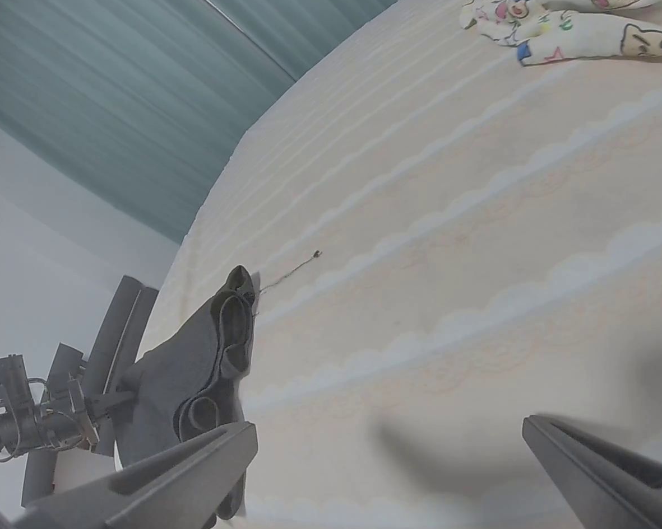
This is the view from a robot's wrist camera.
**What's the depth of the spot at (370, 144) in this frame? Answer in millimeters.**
292

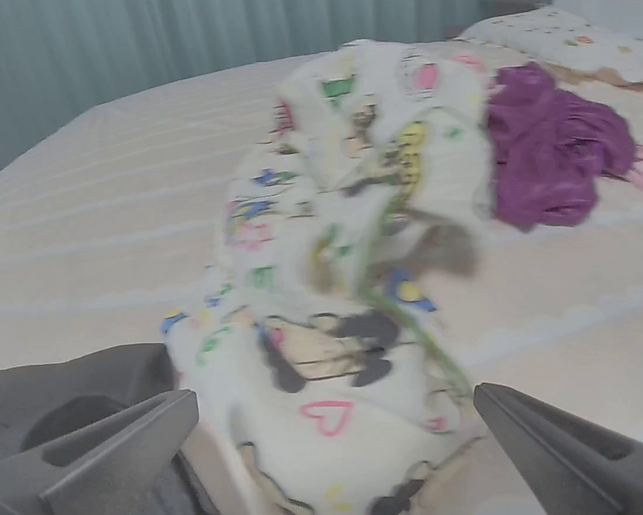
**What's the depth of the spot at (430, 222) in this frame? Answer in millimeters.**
142

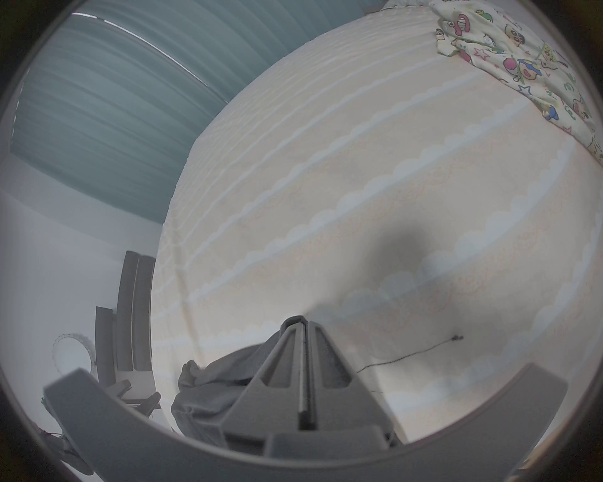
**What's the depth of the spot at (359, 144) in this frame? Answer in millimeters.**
145

